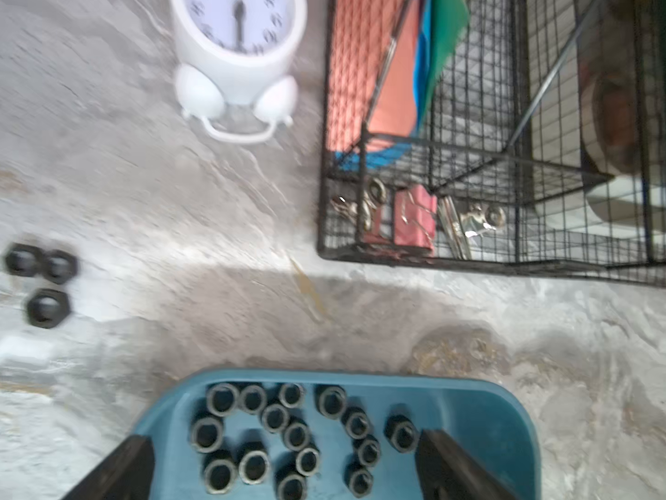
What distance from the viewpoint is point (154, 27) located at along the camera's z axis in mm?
207

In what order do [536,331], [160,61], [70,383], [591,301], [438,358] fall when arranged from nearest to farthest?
[70,383], [160,61], [438,358], [536,331], [591,301]

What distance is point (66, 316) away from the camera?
0.543ft

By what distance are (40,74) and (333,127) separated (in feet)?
0.65

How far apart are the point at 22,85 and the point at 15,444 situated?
0.678 feet

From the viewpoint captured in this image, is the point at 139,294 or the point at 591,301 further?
the point at 591,301

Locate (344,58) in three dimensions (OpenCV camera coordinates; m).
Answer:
(0.006, -0.129, 0.235)

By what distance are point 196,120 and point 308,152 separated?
8.3 cm

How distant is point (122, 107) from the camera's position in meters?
0.19

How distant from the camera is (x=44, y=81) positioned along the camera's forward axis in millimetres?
177

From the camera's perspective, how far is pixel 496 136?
0.30 metres

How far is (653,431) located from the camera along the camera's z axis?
1.123ft

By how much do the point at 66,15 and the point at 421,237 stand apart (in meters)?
0.28

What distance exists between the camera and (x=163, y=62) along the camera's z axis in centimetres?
20.7

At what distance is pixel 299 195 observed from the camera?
23.4 cm

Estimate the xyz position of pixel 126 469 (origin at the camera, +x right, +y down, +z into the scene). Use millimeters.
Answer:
(-53, 53, 70)

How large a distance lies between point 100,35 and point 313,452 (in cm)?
30.2

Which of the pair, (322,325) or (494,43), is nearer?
(322,325)

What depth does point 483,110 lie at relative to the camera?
0.30 m

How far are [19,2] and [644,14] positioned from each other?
0.41 meters

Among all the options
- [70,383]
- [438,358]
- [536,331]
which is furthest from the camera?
[536,331]

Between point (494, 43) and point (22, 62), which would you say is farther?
point (494, 43)

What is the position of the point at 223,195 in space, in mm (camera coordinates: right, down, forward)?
(-78, -36, 213)
